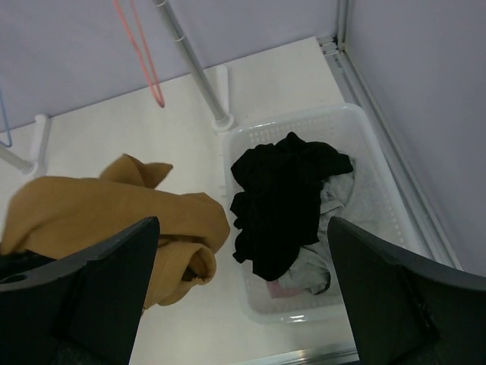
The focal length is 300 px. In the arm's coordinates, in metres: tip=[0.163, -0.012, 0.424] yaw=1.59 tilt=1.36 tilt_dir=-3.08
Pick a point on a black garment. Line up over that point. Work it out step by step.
Black garment: at (281, 176)
Spot straight below the gripper: (295, 305)
Gap right in the picture ≈ 0.002 m
Gap up in the picture ≈ 0.163 m
Picture right, in the arm's axes = (cos(yaw), sin(yaw)) = (cos(1.59), sin(1.59)) = (-0.019, 1.000)
Picture up, in the arm's axes = (-sin(yaw), cos(yaw)) = (-1.000, -0.019)
Move = gap right · picture right + gap up · picture up = 0.002 · (-0.019, 1.000) + 0.163 · (-1.000, -0.019) = (-0.163, -0.001) m
Target = tip + move = (0.163, -0.012) + (-0.163, -0.001) = (0.000, -0.013) m
Distance to move = √((-0.163)² + (-0.001)²) = 0.163 m
Already lined up (within 0.02 m)? 0.163 ≥ 0.02, so no
